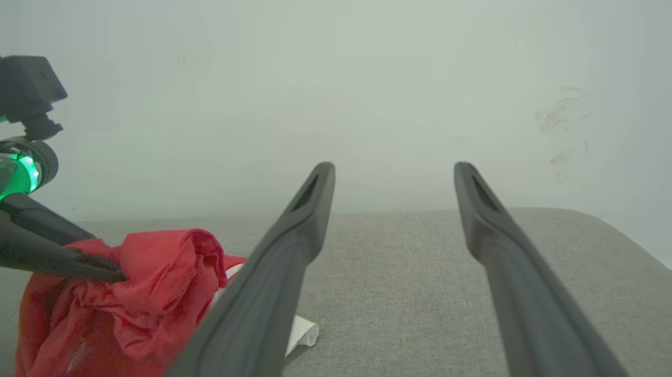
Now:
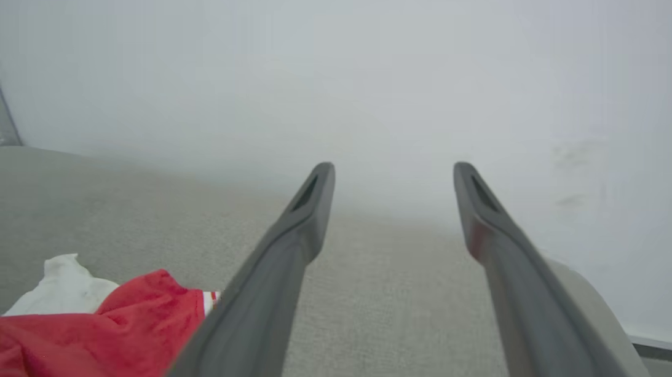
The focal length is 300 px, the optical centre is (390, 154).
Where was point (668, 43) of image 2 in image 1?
[606, 4]
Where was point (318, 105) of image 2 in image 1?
[313, 120]
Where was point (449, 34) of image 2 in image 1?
[423, 31]
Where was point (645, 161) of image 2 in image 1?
[613, 108]
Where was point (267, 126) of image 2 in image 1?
[266, 152]
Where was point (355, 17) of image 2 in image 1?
[335, 32]
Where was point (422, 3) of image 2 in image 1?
[394, 8]
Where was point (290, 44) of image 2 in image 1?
[277, 68]
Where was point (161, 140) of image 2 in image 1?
[156, 190]
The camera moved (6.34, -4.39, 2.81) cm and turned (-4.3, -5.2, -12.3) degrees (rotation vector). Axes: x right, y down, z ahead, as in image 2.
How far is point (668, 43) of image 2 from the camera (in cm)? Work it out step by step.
Same point in image 1: (606, 4)
Lens distortion: too large to triangulate
Estimated depth ≈ 44.5 cm
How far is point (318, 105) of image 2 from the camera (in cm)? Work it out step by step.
Same point in image 1: (313, 120)
Lens distortion: small
With the camera's turn undone = (313, 120) rotated by (4.3, 5.2, 12.3) degrees = (352, 85)
Shift in x = 352 − 318 = 34 px
Pixels from centre = 352 − 390 = -38 px
Depth = (focal length × move right − pixels from centre × move ahead) ÷ shift = (300 × 6.34 − (-38) × 2.81) ÷ 34 = (1902 − (-106.78)) ÷ 34 = 2008.78 ÷ 34 = 59.1 cm
